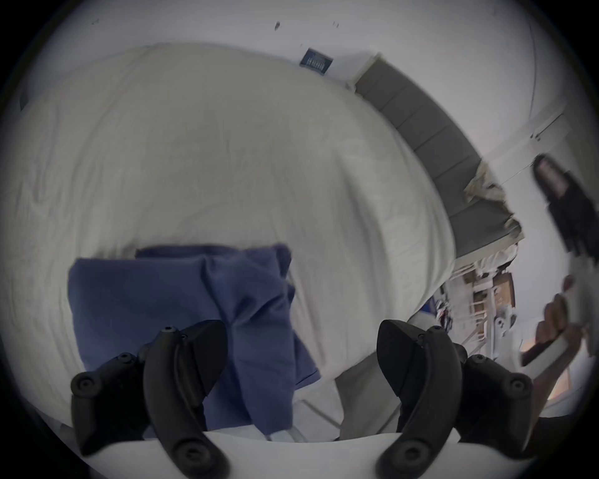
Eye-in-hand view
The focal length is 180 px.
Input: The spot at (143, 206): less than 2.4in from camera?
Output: No
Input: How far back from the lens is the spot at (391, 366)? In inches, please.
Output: 3
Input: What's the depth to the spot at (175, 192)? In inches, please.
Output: 7
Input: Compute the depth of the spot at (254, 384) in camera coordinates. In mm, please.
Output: 138
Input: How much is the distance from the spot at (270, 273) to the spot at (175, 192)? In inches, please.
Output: 6
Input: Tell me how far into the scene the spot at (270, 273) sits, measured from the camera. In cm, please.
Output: 19
